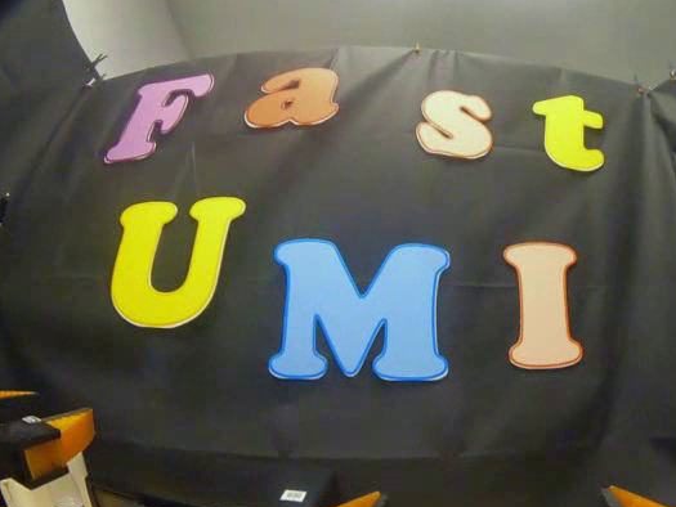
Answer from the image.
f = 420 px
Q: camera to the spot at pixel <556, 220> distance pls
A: about 33.3 inches
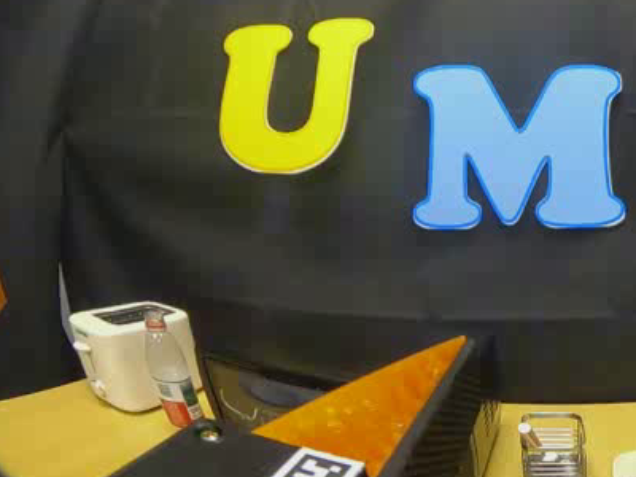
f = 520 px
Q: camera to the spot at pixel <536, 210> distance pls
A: about 30.4 inches
